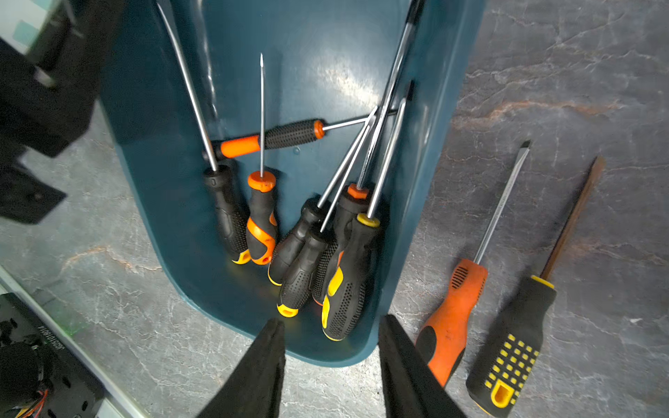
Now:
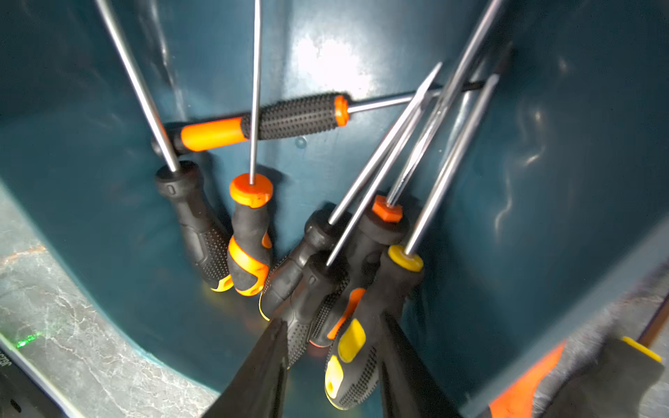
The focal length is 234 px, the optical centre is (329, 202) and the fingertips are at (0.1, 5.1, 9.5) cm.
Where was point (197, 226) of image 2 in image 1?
[227, 209]
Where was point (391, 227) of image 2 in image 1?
[359, 201]
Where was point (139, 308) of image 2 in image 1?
[186, 267]
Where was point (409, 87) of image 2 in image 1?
[363, 113]
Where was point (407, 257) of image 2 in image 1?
[369, 219]
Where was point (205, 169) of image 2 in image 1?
[233, 171]
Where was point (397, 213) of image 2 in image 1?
[364, 192]
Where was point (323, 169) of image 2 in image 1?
[312, 169]
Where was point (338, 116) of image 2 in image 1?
[316, 132]
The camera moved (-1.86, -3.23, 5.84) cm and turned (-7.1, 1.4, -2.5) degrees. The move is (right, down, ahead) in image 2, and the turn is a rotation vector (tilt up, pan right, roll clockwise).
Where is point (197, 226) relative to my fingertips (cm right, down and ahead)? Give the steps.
Same point in image 1: (227, 209)
Lens distortion: small
With the camera's turn undone = (227, 209) rotated by (7.1, -1.4, 2.5) degrees = (220, 175)
Shift in y = 175 − 226 = -51 px
Pixels from centre = 175 − 202 = -27 px
Depth = (focal length × move down − pixels from centre × move ahead) ÷ shift = (234 × (-3.23) − (-27) × 5.84) ÷ (-51) = (-755.82 − (-157.68)) ÷ (-51) = -598.14 ÷ (-51) = 11.7 cm
Right of the camera = (x − centre x) × depth ÷ focal length = (197 − 329) × 11.7 ÷ 234 = -6.6 cm
Down from the camera = (y − centre y) × depth ÷ focal length = (226 − 202) × 11.7 ÷ 234 = 1.2 cm
Offset = (right, down, depth) − fingertips = (-6.6, 1.2, 11.7) − (0.1, 5.1, 9.5) = (-6.7, -3.9, 2.2) cm
Would closing now pinch that exact spot? no
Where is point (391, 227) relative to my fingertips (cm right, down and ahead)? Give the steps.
Same point in image 1: (359, 201)
Lens distortion: small
With the camera's turn undone = (359, 201) rotated by (7.1, -1.4, 2.5) degrees = (354, 173)
Shift in y = 173 − 227 = -54 px
Pixels from centre = 173 − 202 = -29 px
Depth = (focal length × move down − pixels from centre × move ahead) ÷ shift = (234 × (-3.23) − (-29) × 5.84) ÷ (-54) = (-755.82 − (-169.36)) ÷ (-54) = -586.46 ÷ (-54) = 10.9 cm
Right of the camera = (x − centre x) × depth ÷ focal length = (391 − 329) × 10.9 ÷ 234 = 2.9 cm
Down from the camera = (y − centre y) × depth ÷ focal length = (227 − 202) × 10.9 ÷ 234 = 1.2 cm
Offset = (right, down, depth) − fingertips = (2.9, 1.2, 10.9) − (0.1, 5.1, 9.5) = (2.8, -3.9, 1.4) cm
Would closing now pinch that exact spot? no
